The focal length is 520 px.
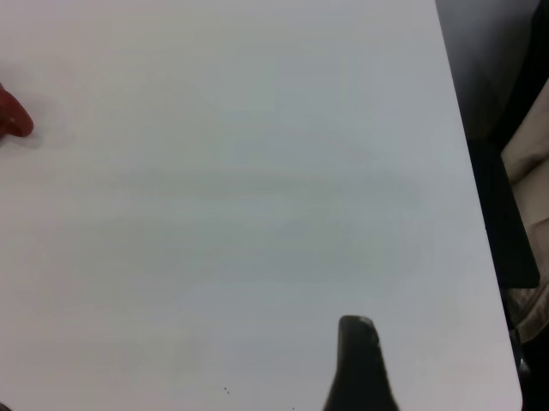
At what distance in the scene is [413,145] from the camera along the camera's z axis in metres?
0.576

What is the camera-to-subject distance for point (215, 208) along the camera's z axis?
1.740 ft

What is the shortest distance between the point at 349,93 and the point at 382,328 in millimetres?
278

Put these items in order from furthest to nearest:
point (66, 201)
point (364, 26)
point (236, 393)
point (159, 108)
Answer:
1. point (364, 26)
2. point (159, 108)
3. point (66, 201)
4. point (236, 393)

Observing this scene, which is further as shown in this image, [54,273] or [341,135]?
[341,135]

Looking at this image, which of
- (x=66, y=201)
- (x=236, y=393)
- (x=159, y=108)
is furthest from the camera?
(x=159, y=108)

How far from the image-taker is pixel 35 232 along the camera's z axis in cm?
51.2

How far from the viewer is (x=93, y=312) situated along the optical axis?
47.5 cm

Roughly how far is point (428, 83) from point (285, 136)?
0.188 metres

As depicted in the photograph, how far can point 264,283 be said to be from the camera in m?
0.493

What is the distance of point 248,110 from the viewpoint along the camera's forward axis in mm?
592

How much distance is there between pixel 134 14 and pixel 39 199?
27.6cm

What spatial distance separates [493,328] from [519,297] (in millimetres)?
587

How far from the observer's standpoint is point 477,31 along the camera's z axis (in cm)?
103.8

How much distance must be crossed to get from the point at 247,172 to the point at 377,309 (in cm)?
19.4

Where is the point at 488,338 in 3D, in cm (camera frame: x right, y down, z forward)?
(19.7, 11.6, 47.4)

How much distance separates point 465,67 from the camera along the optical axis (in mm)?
1118

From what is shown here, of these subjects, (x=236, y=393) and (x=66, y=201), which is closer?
(x=236, y=393)

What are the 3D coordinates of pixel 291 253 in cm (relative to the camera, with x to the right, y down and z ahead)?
(2.1, 4.3, 50.9)

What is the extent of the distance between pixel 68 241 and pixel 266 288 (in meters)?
0.198

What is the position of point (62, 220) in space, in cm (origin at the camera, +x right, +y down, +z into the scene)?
(-20.5, 1.0, 51.9)

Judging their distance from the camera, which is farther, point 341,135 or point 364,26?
point 364,26

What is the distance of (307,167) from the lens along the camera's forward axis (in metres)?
0.558
